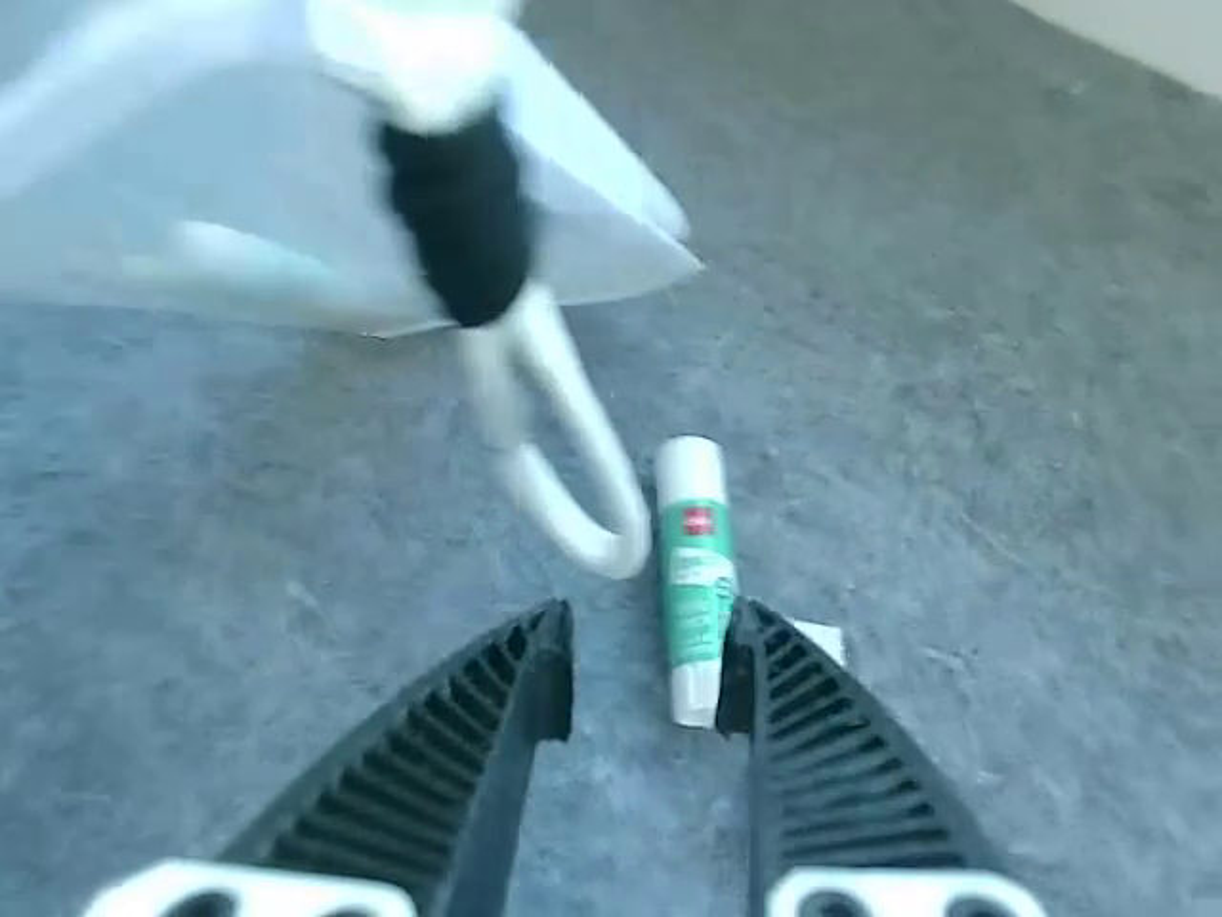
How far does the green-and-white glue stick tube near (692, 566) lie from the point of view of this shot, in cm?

24 cm

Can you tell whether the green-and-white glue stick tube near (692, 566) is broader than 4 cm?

no

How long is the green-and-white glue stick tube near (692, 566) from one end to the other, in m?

0.08 m

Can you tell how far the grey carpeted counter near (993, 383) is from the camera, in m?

0.28 m

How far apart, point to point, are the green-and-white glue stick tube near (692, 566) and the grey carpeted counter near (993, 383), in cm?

12 cm

